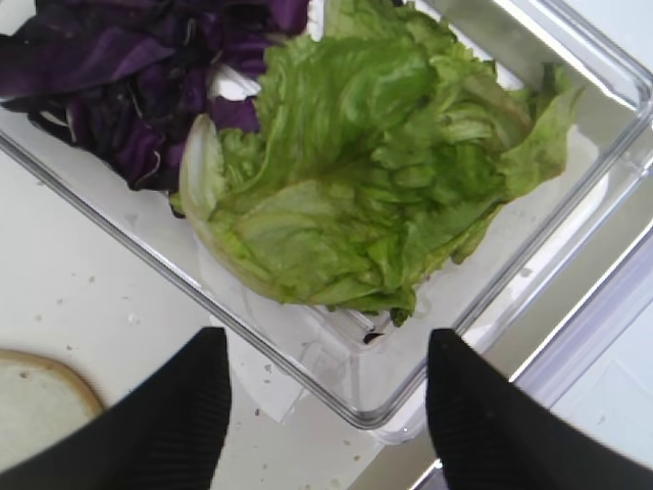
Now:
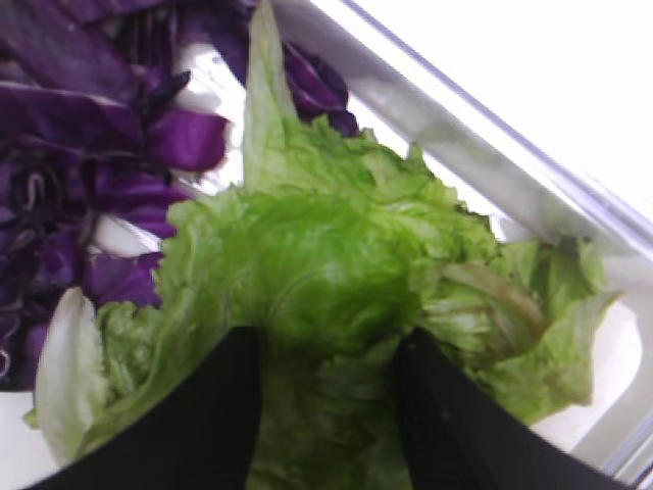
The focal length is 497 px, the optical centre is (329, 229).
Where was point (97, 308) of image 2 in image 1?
[218, 130]
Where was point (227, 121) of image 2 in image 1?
[310, 2]
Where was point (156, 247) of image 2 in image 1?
[255, 91]
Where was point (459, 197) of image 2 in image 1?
[474, 55]
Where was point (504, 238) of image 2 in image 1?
[506, 88]
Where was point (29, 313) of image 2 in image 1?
[171, 131]
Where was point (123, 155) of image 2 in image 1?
[243, 16]
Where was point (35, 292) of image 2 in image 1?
[178, 113]
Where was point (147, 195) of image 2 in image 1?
[254, 50]
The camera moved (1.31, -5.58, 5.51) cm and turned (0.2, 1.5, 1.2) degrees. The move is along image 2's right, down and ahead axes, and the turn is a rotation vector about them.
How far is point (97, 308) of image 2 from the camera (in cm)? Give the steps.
Same point in image 1: (218, 130)
Lens distortion: small
Without the rotation = (218, 130) rotated by (-0.2, -1.5, -1.2) degrees = (202, 134)
Shift in y = 134 - 308 = -174 px
Pixels from centre = 134 - 229 = -95 px
Depth = (focal length * move down - pixels from centre * move ahead) / shift = (497 * (-5.58) - (-95) * 5.51) / (-174) = (-2773.26 - (-523.45)) / (-174) = -2249.81 / (-174) = 12.9 cm
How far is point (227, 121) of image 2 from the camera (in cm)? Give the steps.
Same point in image 1: (310, 2)
Lens distortion: small
Without the rotation = (310, 2) rotated by (-0.2, -1.5, -1.2) degrees = (292, 4)
Shift in y = 4 - 121 = -117 px
Pixels from centre = 4 - 229 = -225 px
Depth = (focal length * move down - pixels from centre * move ahead) / shift = (497 * (-5.58) - (-225) * 5.51) / (-117) = (-2773.26 - (-1239.75)) / (-117) = -1533.51 / (-117) = 13.1 cm
